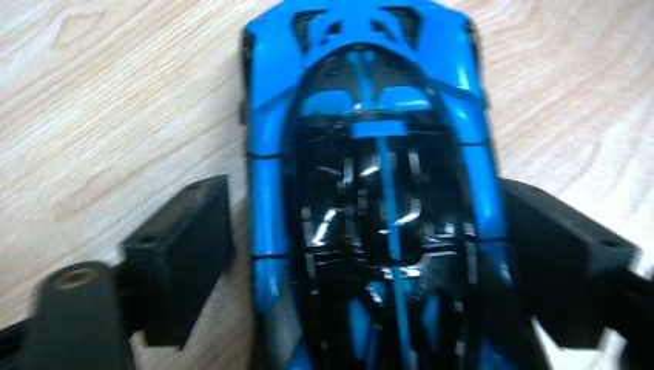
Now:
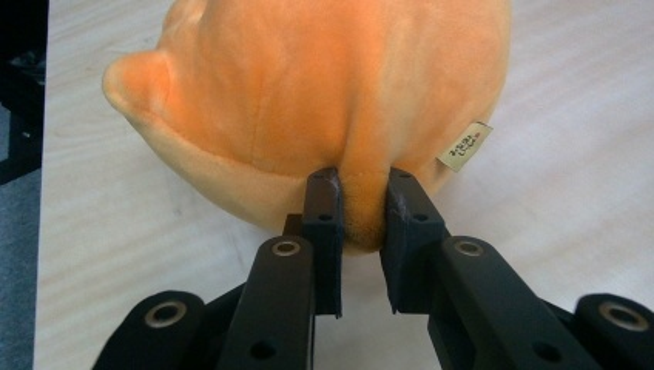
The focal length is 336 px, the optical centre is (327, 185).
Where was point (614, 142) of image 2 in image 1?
out of view
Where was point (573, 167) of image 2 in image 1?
out of view
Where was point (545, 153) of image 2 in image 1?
out of view
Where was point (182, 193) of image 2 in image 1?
out of view
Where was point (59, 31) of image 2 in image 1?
out of view
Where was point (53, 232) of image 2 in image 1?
out of view
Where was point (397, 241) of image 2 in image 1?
on the gripper
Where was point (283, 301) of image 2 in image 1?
on the gripper
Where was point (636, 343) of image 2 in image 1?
on the gripper
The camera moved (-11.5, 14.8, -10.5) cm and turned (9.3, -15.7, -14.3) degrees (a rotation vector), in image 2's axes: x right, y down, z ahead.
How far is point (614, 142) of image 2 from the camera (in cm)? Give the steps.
Match in image 1: out of view, so can't triangulate
Depth: about 15.5 cm
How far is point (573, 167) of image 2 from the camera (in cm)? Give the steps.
Match in image 1: out of view, so can't triangulate
Depth: about 15.4 cm
